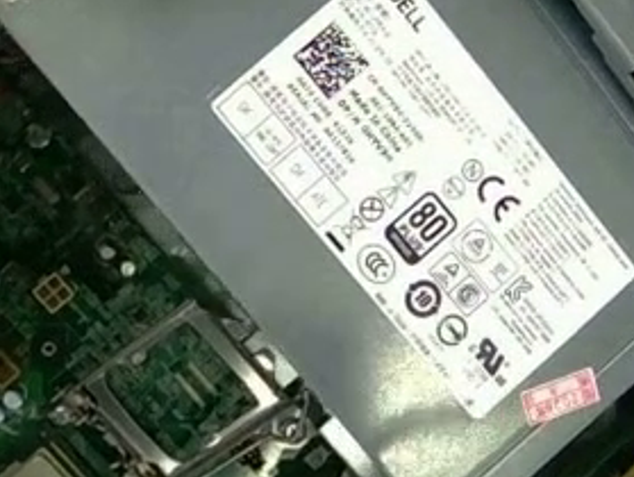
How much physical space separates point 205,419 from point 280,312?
153 mm

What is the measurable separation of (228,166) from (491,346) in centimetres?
6.0

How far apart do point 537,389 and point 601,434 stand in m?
0.19

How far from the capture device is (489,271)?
0.17m

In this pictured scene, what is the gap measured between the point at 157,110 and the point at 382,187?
4.3 centimetres

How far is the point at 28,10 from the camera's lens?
14.9cm

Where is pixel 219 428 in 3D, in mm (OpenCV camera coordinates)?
(-34, 64, 305)

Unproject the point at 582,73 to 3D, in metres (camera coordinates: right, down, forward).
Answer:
(0.049, -0.031, 0.172)

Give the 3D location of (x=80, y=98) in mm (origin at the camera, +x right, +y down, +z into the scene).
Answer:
(-41, -24, 152)

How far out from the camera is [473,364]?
173mm

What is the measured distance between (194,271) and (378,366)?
14.5 cm

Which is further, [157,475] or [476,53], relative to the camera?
[157,475]

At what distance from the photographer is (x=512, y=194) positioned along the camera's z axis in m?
0.17

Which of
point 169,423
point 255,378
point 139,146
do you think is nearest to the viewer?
point 139,146

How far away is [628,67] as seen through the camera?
0.17m

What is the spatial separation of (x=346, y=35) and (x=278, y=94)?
0.02 meters

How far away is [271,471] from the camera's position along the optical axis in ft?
1.03

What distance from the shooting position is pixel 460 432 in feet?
0.57

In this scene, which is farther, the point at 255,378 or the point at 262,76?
the point at 255,378

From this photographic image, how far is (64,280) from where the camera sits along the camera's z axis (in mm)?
290

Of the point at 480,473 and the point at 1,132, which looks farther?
the point at 1,132

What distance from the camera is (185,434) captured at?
11.95 inches

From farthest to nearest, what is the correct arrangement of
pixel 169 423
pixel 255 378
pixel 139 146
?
pixel 169 423 → pixel 255 378 → pixel 139 146
